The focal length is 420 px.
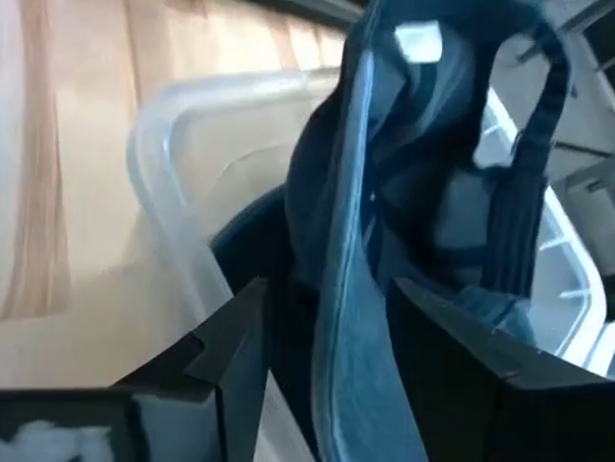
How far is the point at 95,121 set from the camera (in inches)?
11.03

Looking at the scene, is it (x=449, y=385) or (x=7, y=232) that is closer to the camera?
(x=449, y=385)

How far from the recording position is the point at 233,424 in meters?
0.064

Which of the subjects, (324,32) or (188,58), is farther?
(324,32)

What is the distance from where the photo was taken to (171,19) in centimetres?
34.9

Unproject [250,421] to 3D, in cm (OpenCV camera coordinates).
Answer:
(-1.1, 3.5, 7.7)

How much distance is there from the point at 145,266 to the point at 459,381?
0.233 metres

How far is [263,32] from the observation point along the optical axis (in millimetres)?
411

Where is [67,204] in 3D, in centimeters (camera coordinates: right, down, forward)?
(-14.8, -1.6, 25.1)

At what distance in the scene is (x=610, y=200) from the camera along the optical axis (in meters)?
2.538

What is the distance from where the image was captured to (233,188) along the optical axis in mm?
326

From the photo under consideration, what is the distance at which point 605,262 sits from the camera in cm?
253.5

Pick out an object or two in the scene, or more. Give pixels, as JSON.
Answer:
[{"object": "navy cap", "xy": [402, 193]}]

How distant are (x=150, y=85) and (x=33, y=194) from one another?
0.404 ft

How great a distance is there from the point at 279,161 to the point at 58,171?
17.2cm

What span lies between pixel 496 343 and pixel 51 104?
298mm

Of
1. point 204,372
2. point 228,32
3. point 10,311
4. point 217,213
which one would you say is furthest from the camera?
point 228,32

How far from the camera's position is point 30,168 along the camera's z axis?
246 mm
